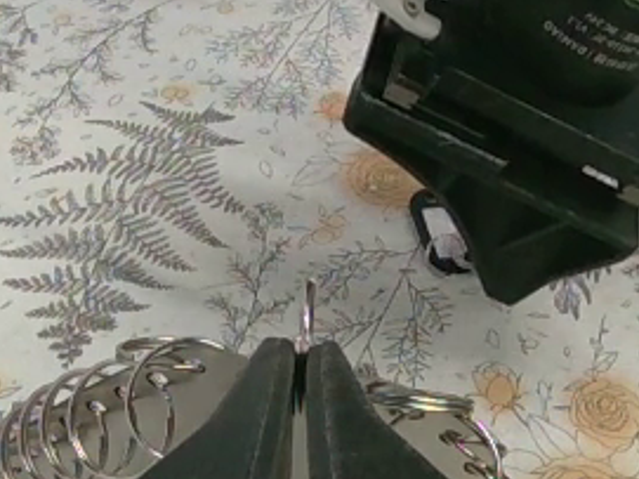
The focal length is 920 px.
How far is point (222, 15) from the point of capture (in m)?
0.50

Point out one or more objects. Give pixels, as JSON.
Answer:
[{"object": "keyring", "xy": [307, 307]}]

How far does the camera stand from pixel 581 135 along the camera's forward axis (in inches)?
10.21

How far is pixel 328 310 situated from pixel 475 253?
66 millimetres

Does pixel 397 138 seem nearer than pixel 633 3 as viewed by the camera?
No

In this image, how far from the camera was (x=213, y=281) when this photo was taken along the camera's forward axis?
36.8cm

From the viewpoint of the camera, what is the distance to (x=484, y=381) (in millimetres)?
334

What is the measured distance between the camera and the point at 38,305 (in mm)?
360

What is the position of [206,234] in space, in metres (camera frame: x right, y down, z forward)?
(-0.047, -0.002, 0.386)

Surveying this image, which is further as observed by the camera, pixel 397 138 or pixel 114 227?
pixel 114 227

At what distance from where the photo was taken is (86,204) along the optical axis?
0.40 metres

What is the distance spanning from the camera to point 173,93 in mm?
453

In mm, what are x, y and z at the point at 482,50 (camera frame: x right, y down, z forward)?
(46, -53, 259)

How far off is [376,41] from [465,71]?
0.099 feet

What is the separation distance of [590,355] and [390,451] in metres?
0.26

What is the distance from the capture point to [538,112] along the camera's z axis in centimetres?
25.7

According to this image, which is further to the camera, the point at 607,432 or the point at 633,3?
the point at 607,432

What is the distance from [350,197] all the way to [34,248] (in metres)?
0.14
